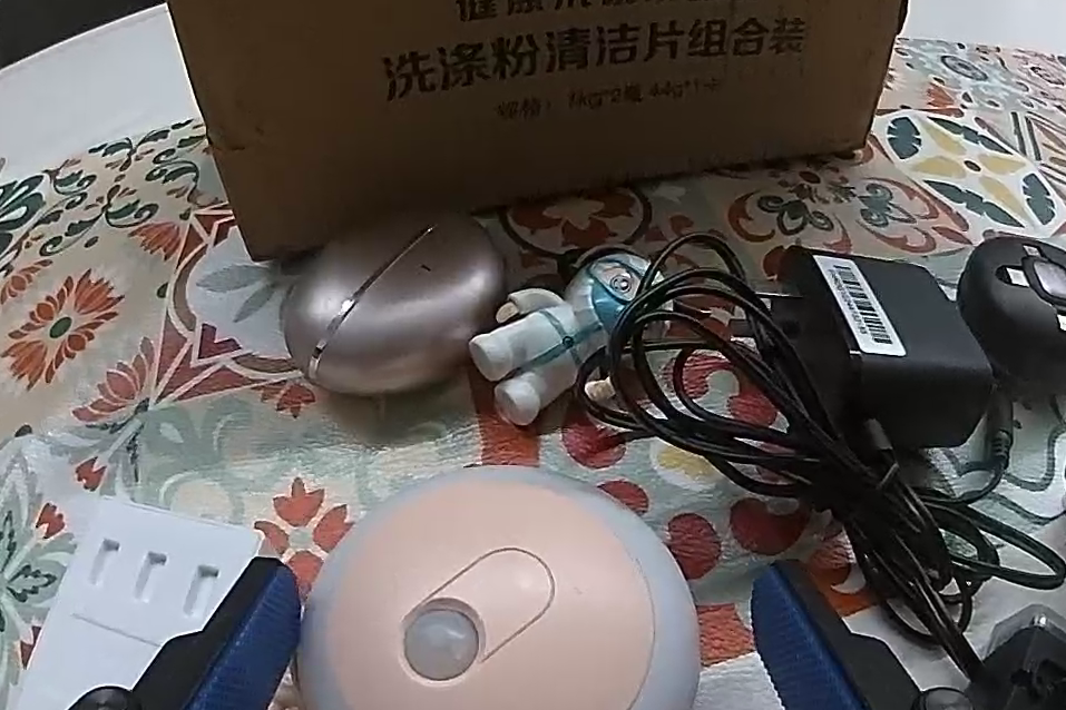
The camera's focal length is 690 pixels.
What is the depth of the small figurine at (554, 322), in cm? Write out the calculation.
Actual size ≈ 4.5 cm
Edge pixels: (495, 394), (613, 251)
Size in the image = √((613 − 495)² + (394 − 251)²) = 185 px
Distance from the camera = focal length × actual size / size in the image = 690 × 4.5 / 185 = 16.8 cm
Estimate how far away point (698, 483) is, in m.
0.152
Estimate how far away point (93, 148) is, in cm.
28.8
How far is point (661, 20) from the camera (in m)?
0.174
